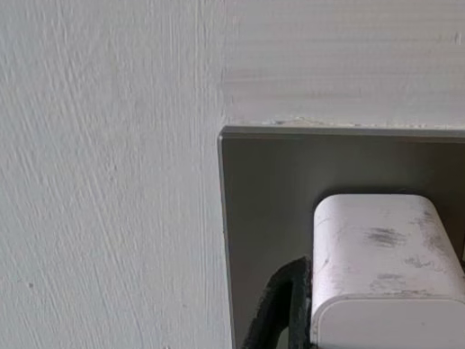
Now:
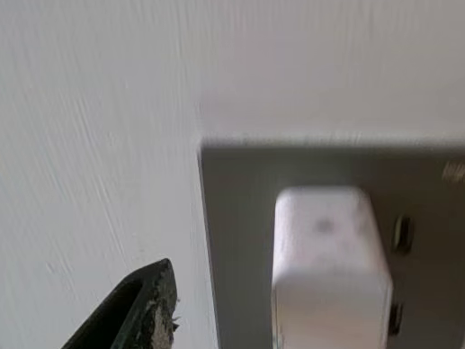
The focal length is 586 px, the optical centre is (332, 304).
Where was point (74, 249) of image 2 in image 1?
[59, 261]
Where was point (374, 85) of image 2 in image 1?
[448, 55]
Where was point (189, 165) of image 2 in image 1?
[207, 157]
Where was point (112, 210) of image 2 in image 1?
[108, 213]
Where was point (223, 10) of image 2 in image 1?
out of view
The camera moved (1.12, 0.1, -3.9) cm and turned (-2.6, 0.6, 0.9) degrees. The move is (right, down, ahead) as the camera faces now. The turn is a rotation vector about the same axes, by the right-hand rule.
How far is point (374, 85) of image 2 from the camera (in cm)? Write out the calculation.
Same point in image 1: (448, 55)
Lens distortion: small
Without the rotation = (448, 55) rotated by (2.6, -0.6, -0.9) degrees = (440, 22)
Disparity in x = 440 - 374 = 66 px
Pixels from centre = 440 - 332 = 108 px
Depth = (focal length × move right - pixels from centre × move ahead) / disparity = (586 × 1.12 - 108 × (-3.9)) / 66 = (656.32 - (-421.2)) / 66 = 1077.52 / 66 = 16.3 cm
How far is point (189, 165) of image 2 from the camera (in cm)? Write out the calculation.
Same point in image 1: (207, 157)
Lens distortion: small
Without the rotation = (207, 157) rotated by (2.6, -0.6, -0.9) degrees = (196, 130)
Disparity in y = 130 - 165 = -35 px
Pixels from centre = 130 - 304 = -174 px
Depth = (focal length × move down - pixels from centre × move ahead) / disparity = (586 × 0.1 - (-174) × (-3.9)) / (-35) = (58.6 - 678.6) / (-35) = -620 / (-35) = 17.7 cm
